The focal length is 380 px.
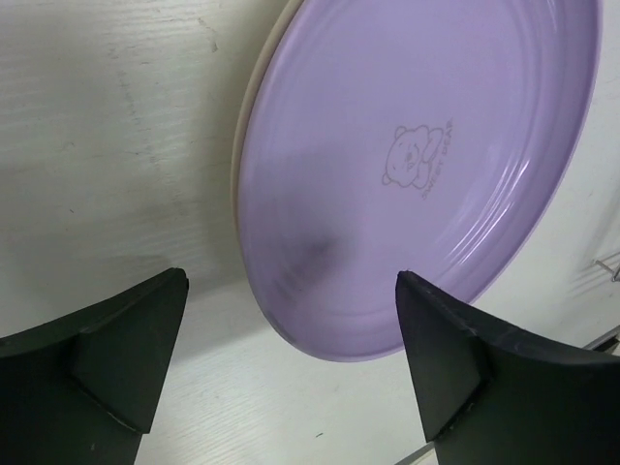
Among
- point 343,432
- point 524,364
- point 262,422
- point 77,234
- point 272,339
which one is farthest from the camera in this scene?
point 343,432

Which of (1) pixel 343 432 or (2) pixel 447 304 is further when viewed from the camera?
(1) pixel 343 432

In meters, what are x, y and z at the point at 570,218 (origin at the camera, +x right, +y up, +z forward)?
(0.227, 0.015, 0.319)

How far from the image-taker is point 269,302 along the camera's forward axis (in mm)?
151

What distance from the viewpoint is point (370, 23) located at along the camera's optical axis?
0.13 meters

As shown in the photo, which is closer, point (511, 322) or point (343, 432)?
point (343, 432)

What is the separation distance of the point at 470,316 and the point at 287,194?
0.270 ft

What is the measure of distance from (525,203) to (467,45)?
106 millimetres

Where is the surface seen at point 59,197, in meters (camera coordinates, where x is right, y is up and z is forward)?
(-0.082, 0.013, 0.127)

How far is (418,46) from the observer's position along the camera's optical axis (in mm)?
149

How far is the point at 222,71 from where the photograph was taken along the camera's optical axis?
0.13 m

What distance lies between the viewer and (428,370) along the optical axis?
4.35 inches

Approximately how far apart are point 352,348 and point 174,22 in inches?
6.13

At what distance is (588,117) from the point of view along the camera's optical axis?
25.4 centimetres

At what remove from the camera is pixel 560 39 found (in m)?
0.17

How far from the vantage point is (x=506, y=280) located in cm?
32.0

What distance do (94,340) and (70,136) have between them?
6.9 cm

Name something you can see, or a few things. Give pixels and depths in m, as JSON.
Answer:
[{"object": "cream-white plate", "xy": [238, 141], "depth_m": 0.124}]
